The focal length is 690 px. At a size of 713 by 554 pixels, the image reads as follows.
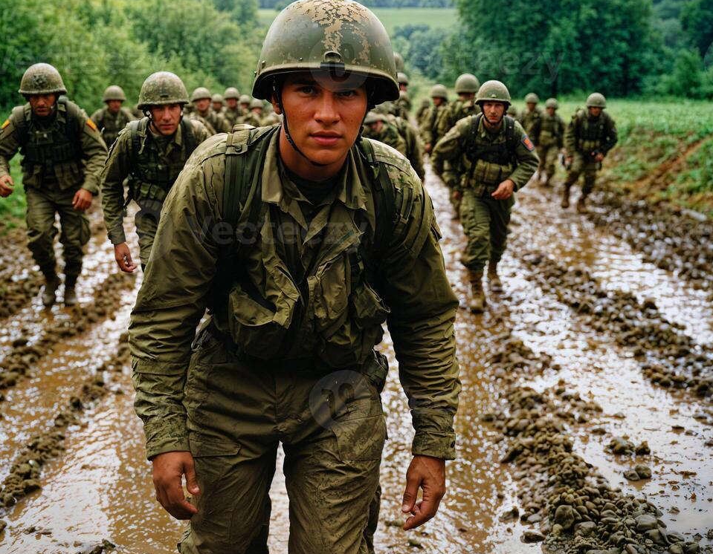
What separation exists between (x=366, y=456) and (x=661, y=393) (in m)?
3.99

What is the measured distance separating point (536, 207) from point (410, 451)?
10237mm

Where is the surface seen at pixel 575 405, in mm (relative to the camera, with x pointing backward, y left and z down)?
(-5446, -1681, 984)

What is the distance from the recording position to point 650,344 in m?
6.60

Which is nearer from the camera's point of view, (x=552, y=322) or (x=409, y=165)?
(x=409, y=165)

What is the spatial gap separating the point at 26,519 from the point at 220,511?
2.01m

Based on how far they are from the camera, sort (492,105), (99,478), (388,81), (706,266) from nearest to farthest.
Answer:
1. (388,81)
2. (99,478)
3. (492,105)
4. (706,266)

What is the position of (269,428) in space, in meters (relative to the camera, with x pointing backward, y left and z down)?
(-2.47, 0.31, 0.54)

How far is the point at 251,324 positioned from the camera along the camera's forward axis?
7.42ft

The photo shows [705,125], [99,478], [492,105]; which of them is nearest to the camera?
[99,478]

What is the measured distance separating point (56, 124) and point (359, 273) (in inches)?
218

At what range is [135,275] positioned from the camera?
9.07 metres

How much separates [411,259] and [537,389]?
12.1 ft

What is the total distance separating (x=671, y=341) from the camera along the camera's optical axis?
659cm

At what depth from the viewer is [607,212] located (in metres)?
13.4

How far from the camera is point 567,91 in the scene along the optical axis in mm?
42084

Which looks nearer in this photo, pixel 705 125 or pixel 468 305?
pixel 468 305

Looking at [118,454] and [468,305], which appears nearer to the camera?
[118,454]

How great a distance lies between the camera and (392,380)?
6128 mm

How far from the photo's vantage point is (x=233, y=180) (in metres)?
2.27

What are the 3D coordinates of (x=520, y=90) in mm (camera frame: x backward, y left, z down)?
(-42216, -9970, -11397)

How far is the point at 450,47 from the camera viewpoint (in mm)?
46142

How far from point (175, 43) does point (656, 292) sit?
27794mm
